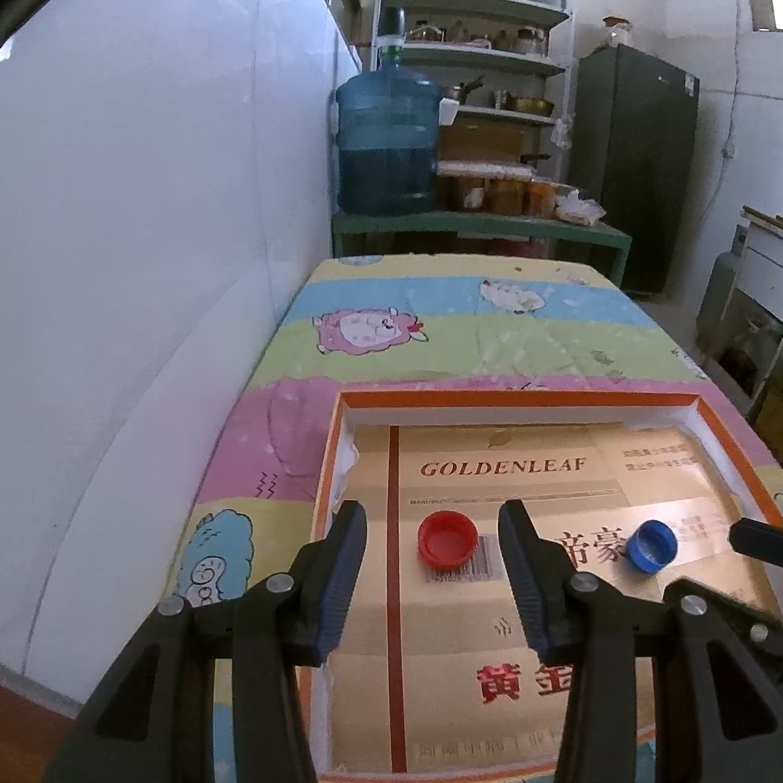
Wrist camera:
i need to know: does the blue bottle cap at pixel [652, 545] go farther from the camera or closer to the camera when it's moved to the dark fridge at pixel [637, 166]? -> farther
I need the image direction: is the red bottle cap at pixel [447, 539] up or down from the shallow orange-rimmed box at pixel [519, 398] in this shot? -> down
In the picture, would the red bottle cap at pixel [447, 539] be moved right or left to get to the blue bottle cap at pixel [652, 545]? -> right
